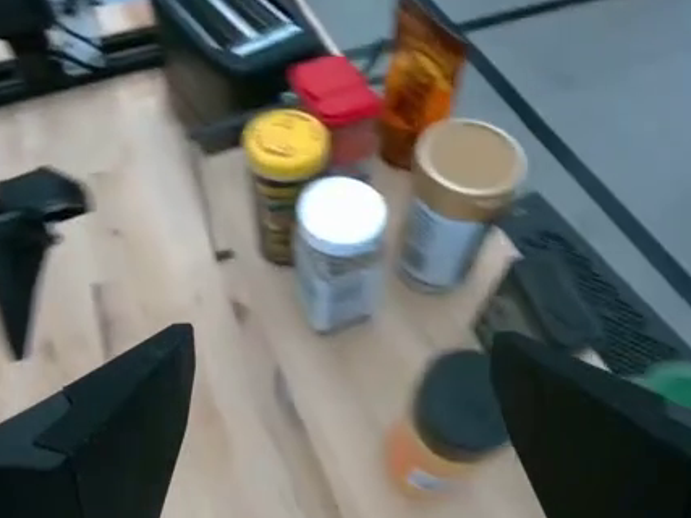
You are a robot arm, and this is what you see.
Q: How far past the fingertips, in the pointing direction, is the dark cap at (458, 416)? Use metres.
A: 0.083
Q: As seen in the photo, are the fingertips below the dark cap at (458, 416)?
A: no
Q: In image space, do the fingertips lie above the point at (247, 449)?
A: yes
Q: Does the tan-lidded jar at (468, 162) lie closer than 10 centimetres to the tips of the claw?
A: no
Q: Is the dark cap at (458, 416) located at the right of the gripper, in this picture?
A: yes
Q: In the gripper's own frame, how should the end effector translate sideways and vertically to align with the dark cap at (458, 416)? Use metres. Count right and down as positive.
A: [0.055, 0.079]
